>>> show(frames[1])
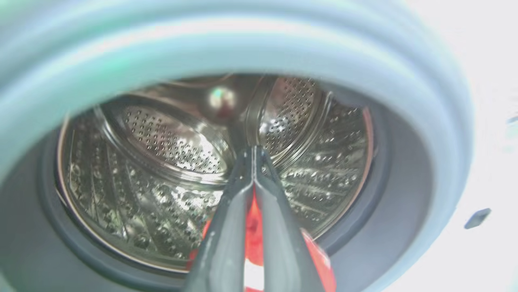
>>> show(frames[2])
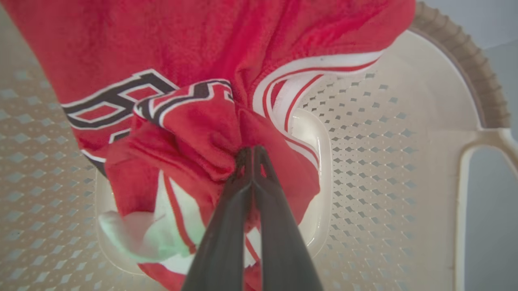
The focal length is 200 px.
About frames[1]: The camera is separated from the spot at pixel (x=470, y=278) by 201 mm.
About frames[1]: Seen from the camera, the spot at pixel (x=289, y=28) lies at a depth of 67 mm.
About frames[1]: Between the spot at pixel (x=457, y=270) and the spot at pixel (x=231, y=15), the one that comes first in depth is the spot at pixel (x=231, y=15).
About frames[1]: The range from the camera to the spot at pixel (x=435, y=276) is 207 mm.
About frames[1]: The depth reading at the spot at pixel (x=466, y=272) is 202 mm.
